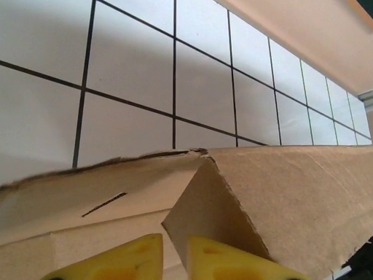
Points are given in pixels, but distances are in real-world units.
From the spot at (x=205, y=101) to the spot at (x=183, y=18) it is 109mm.
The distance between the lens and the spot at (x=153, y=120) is 287mm.
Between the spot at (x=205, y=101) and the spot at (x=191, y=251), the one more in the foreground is the spot at (x=191, y=251).
